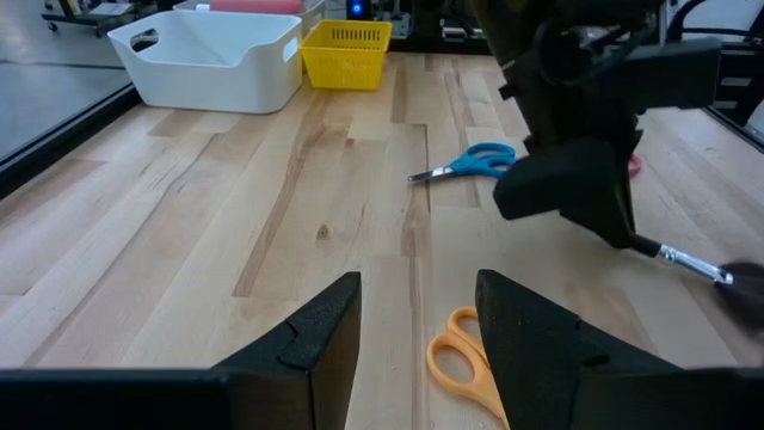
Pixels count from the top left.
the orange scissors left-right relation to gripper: right
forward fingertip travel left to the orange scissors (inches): 2.5
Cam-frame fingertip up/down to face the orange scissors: down
